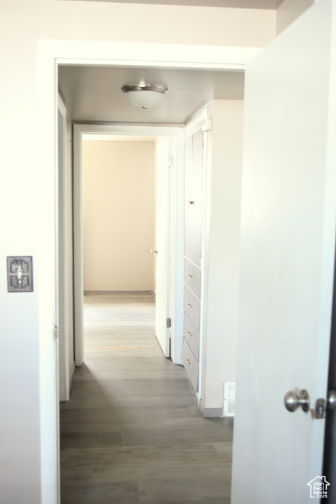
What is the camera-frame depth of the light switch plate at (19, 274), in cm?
179.6
